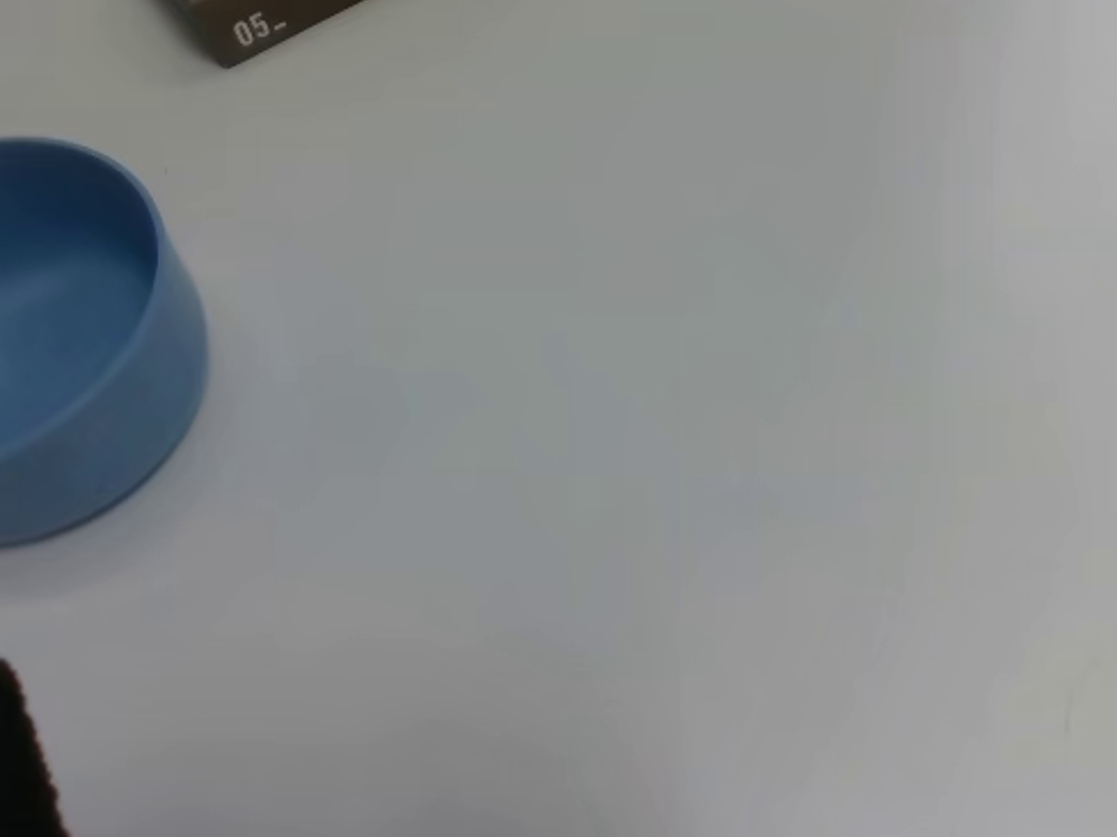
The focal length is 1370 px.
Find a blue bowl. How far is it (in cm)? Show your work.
Position in the image: (90, 305)
Edges: (93, 154), (93, 515)
Size in the image = 515 - 154 = 361 px
Real size ≈ 10.1 cm
Depth = focal length × real size / size in the image = 1370 × 10.1 / 361 = 38.3 cm
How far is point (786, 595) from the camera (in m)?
0.357
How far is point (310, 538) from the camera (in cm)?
37.7
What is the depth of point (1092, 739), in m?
0.330
